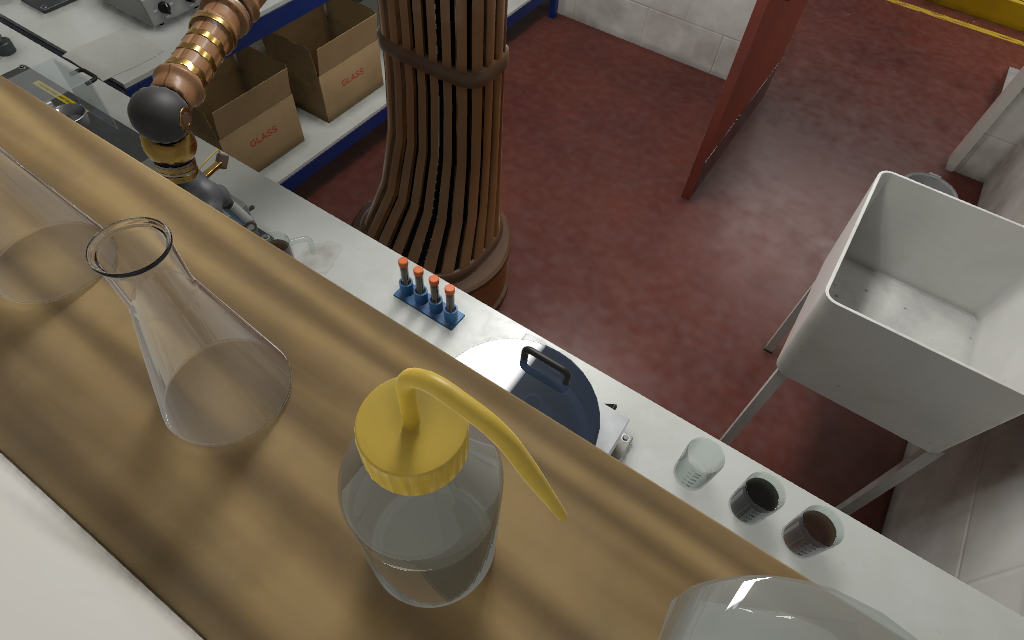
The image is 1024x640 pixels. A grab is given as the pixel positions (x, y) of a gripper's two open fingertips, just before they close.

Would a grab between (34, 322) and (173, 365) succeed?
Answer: No

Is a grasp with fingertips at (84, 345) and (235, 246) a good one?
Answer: Yes

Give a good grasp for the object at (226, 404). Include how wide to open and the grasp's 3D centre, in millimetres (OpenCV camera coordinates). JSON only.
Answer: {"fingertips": [[106, 329], [221, 271]], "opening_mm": 59, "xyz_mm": [-176, -11, 307]}

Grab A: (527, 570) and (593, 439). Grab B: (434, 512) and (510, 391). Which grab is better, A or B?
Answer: B

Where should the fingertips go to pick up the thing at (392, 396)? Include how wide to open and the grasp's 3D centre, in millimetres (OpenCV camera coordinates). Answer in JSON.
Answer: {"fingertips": [[410, 507], [479, 365]], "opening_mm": 56, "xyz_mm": [-22, 38, 206]}

